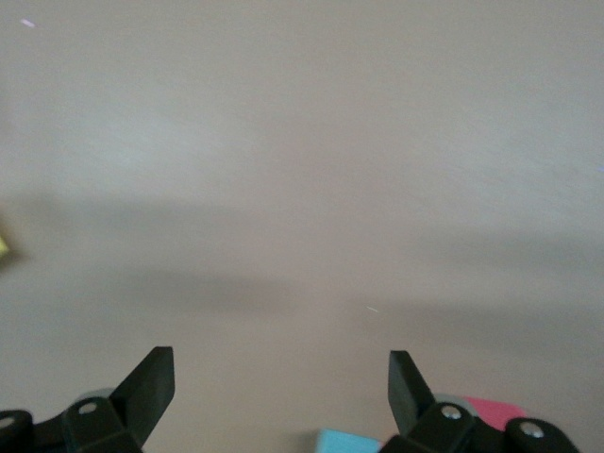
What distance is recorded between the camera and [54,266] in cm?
38.7

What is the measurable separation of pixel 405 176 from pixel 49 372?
0.43 metres

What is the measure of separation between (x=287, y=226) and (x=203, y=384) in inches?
7.55

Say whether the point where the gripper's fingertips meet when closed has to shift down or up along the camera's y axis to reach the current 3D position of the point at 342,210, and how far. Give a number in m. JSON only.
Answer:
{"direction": "up", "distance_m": 0.081}

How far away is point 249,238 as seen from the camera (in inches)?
14.30

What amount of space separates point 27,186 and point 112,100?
0.13 metres

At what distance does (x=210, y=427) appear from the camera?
391 mm

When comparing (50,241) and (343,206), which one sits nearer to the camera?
(343,206)

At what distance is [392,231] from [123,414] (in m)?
0.28

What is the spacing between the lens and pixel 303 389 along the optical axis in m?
0.38

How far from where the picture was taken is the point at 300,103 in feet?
1.13

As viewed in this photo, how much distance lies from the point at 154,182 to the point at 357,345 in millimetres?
261

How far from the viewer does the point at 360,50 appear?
33.3 centimetres

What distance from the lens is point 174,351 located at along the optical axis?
385mm

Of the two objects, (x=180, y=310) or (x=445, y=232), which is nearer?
(x=445, y=232)

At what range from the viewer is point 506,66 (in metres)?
0.32

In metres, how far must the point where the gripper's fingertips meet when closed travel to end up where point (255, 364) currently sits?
0.23

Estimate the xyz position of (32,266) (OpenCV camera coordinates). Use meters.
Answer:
(-0.293, 0.039, 0.390)

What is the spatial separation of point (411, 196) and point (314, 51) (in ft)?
0.53

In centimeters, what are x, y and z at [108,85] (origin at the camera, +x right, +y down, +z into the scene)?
(-19.5, -14.4, 36.0)

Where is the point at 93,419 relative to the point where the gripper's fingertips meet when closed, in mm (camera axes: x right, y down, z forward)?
(-48, -10, -65)

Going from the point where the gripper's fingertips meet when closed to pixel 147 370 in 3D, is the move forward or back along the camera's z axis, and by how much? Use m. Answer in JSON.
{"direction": "back", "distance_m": 0.036}

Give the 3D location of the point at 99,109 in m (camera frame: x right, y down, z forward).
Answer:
(-0.206, -0.122, 0.363)

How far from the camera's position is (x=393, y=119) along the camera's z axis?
1.108ft

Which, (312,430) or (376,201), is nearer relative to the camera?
(376,201)
